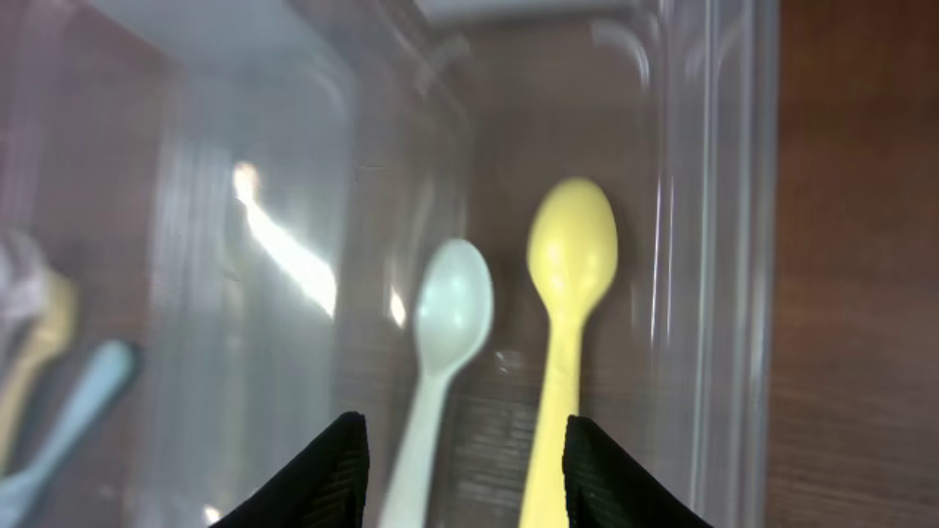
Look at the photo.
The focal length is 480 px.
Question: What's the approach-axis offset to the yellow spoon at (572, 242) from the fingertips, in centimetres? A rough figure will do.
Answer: I'd say 9 centimetres.

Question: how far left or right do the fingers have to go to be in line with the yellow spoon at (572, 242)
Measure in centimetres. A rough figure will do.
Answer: Something like 4 centimetres to the right.

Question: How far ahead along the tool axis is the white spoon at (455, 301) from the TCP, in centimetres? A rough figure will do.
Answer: 11 centimetres in the pointing direction.

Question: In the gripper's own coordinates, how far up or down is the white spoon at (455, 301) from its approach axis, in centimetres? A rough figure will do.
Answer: Move 3 centimetres down.

